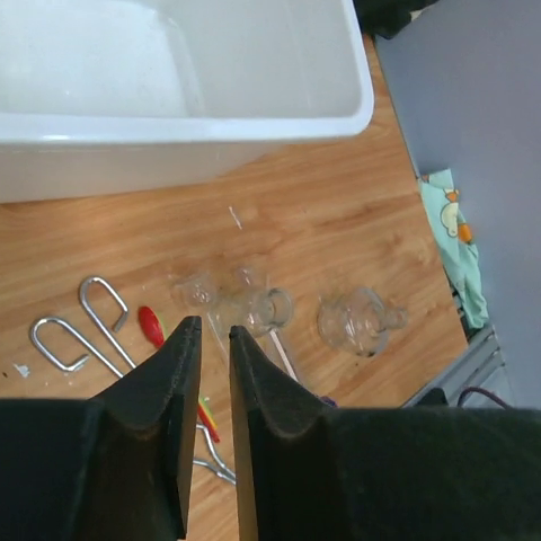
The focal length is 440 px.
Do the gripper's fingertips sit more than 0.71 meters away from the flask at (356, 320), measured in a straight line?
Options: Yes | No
No

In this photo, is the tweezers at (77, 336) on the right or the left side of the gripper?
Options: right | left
left

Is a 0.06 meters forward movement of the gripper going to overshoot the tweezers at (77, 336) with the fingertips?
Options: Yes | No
No

